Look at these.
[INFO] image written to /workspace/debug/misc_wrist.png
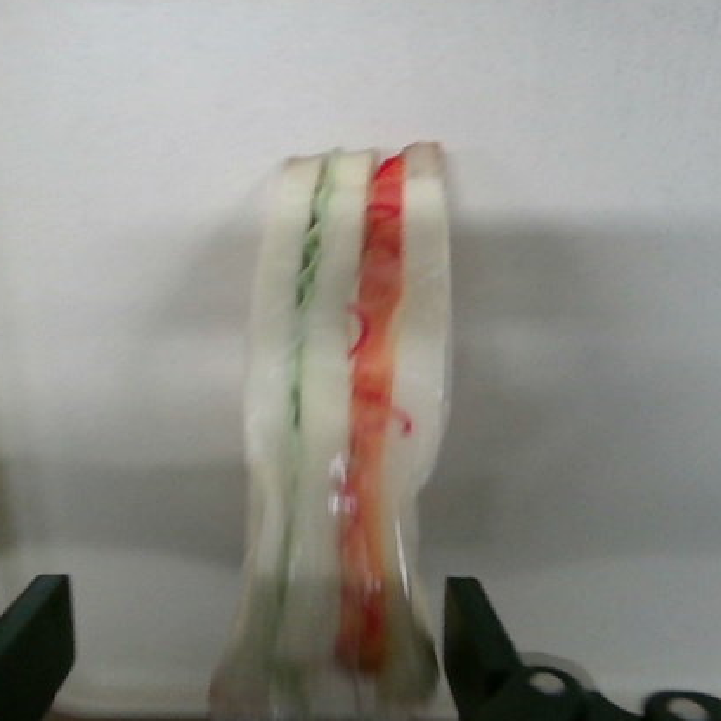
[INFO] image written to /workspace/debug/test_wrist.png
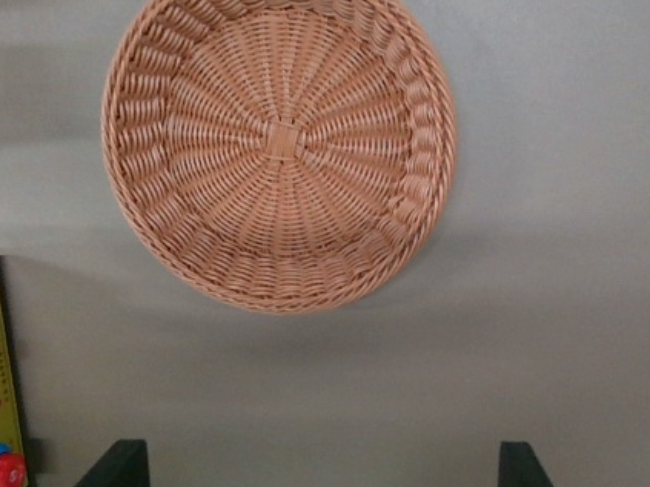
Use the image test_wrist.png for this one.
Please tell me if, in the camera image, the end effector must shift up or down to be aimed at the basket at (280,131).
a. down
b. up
b
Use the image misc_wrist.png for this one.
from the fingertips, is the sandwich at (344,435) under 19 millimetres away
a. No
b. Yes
a
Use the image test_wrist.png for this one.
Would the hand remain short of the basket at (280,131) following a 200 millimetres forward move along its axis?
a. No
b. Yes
b
